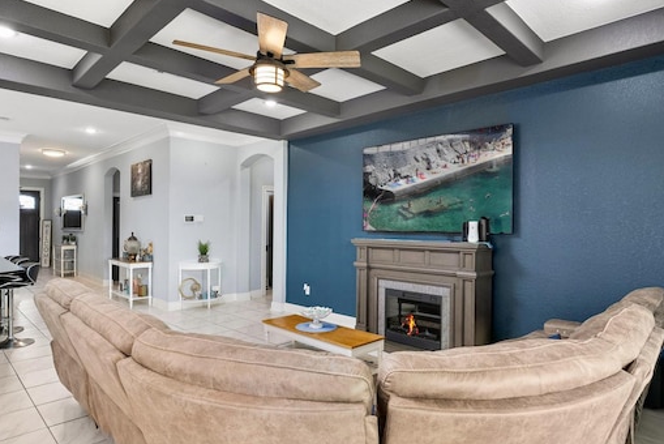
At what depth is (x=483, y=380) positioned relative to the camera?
3.96 ft

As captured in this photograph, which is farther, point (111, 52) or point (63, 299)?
point (111, 52)

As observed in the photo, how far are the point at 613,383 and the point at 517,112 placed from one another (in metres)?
3.14

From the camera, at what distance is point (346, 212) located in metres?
5.44

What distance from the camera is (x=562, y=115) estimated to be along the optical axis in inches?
143

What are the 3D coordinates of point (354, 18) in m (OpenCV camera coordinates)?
(0.16, -1.50, 3.01)

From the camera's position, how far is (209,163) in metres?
6.71

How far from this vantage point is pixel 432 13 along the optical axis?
8.88ft

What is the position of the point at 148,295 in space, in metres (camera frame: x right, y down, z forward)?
(-3.11, 1.25, 6.84)

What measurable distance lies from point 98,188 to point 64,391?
6.42 metres

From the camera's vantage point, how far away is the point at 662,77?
3.15 m

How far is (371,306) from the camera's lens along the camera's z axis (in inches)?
185

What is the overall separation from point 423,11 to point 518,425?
254cm

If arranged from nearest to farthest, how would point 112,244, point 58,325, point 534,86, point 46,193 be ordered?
1. point 58,325
2. point 534,86
3. point 112,244
4. point 46,193

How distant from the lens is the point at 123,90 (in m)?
4.34

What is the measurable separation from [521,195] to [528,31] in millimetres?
1446

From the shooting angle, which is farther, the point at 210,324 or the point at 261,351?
the point at 210,324

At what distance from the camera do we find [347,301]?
5359 mm

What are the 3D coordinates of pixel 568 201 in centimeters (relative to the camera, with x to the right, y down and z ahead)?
(209, -18, 360)

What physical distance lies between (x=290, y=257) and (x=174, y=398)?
491 centimetres

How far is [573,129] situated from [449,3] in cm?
182

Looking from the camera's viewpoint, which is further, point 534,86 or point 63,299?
point 534,86

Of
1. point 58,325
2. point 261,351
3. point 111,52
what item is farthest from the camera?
point 111,52
